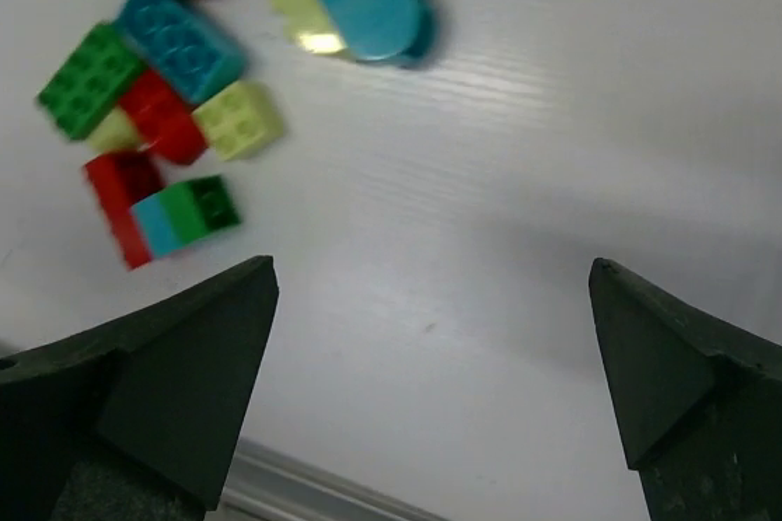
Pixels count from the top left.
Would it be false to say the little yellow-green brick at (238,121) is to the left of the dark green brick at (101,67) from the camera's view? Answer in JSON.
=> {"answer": "yes"}
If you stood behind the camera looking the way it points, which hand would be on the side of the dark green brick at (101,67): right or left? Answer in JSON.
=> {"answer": "left"}
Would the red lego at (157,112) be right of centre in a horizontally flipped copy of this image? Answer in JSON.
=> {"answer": "yes"}
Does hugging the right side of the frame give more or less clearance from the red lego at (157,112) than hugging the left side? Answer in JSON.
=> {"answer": "more"}
